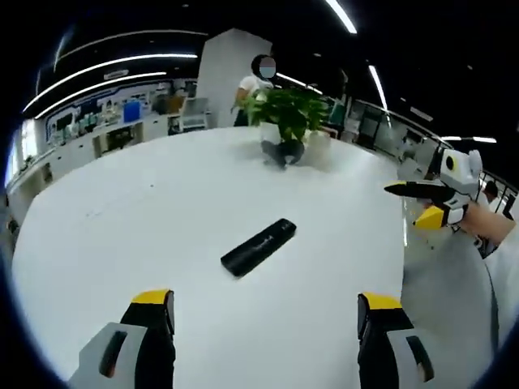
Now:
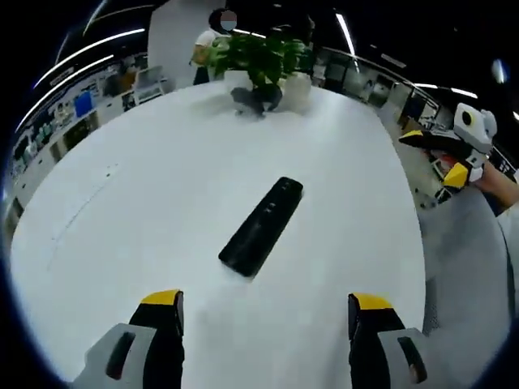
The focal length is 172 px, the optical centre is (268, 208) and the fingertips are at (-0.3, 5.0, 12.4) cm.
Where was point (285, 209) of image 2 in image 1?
[277, 242]
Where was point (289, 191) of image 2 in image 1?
[285, 230]
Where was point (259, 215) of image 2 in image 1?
[258, 240]
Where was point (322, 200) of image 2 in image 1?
[311, 239]
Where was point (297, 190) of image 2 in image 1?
[291, 230]
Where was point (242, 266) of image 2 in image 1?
[235, 268]
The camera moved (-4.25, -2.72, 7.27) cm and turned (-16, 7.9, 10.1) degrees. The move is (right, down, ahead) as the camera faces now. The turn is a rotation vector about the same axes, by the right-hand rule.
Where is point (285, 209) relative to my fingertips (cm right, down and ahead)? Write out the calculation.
Match in image 1: (277, 242)
Lens distortion: small
Corrected for the turn = (277, 242) rotated by (16, -7.9, -10.1) degrees = (255, 194)
Parallax in x = 255 - 285 = -30 px
Pixels from centre = 255 - 268 = -13 px
Depth = (focal length * move right - pixels from centre * move ahead) / parallax = (172 * (-4.25) - (-13) * 7.27) / (-30) = (-731 - (-94.51)) / (-30) = -636.49 / (-30) = 21.2 cm
Right of the camera = (x - centre x) * depth / focal length = (285 - 268) * 21.2 / 172 = 2.1 cm
Down from the camera = (y - centre y) * depth / focal length = (209 - 208) * 21.2 / 172 = 0.1 cm
Offset = (right, down, depth) - fingertips = (2.1, 0.1, 21.2) - (-0.3, 5.0, 12.4) = (2.4, -4.9, 8.8) cm
If I closed now, would that point be between the fingertips? no
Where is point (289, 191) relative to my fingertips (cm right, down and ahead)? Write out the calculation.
Match in image 1: (285, 230)
Lens distortion: small
Corrected for the turn = (285, 230) rotated by (16, -7.9, -10.1) degrees = (261, 181)
Parallax in x = 261 - 289 = -28 px
Pixels from centre = 261 - 268 = -7 px
Depth = (focal length * move right - pixels from centre * move ahead) / parallax = (172 * (-4.25) - (-7) * 7.27) / (-28) = (-731 - (-50.89)) / (-28) = -680.11 / (-28) = 24.3 cm
Right of the camera = (x - centre x) * depth / focal length = (289 - 268) * 24.3 / 172 = 3.0 cm
Down from the camera = (y - centre y) * depth / focal length = (191 - 208) * 24.3 / 172 = -2.4 cm
Offset = (right, down, depth) - fingertips = (3.0, -2.4, 24.3) - (-0.3, 5.0, 12.4) = (3.3, -7.4, 11.9) cm
If I closed now, would that point be between the fingertips? no
